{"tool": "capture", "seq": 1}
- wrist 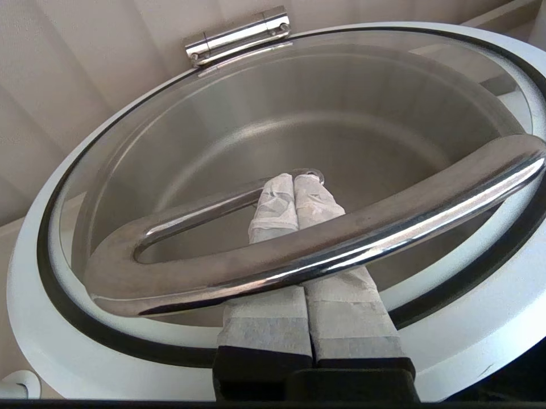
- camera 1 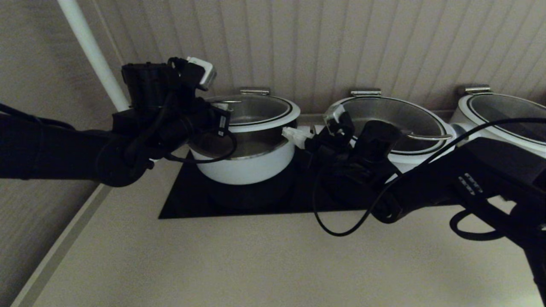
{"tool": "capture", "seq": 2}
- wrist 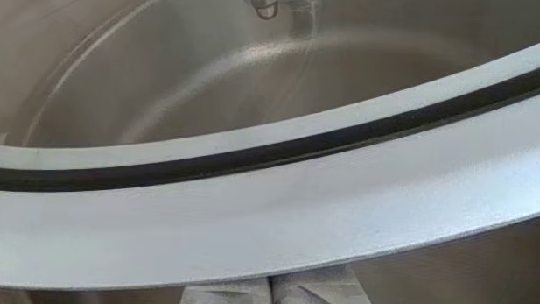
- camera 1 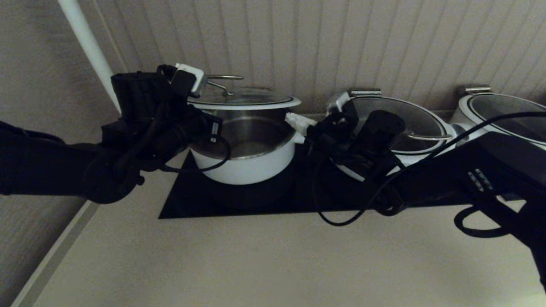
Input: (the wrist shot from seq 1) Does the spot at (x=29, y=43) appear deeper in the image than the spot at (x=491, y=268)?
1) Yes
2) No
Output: 1
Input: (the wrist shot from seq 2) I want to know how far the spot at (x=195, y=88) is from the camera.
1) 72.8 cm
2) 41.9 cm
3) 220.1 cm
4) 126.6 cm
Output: 2
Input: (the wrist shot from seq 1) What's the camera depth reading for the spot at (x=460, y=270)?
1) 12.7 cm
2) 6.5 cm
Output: 1
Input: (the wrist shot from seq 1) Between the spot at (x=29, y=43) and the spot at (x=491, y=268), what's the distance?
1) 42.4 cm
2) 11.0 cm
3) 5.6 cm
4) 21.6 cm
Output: 1
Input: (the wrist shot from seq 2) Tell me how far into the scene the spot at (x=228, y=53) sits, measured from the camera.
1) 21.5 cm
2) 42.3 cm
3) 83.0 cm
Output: 2
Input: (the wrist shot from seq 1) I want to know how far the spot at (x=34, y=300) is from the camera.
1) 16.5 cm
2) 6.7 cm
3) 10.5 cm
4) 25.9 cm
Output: 1
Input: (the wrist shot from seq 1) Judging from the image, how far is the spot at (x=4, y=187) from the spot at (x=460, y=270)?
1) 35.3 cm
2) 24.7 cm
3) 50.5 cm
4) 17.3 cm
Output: 3
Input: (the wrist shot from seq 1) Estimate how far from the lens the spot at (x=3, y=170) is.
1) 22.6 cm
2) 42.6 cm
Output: 2
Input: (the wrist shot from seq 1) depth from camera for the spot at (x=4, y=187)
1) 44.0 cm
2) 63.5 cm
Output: 1
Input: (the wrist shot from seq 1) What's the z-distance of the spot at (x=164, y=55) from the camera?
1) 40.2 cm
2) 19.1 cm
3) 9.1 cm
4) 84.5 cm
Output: 1
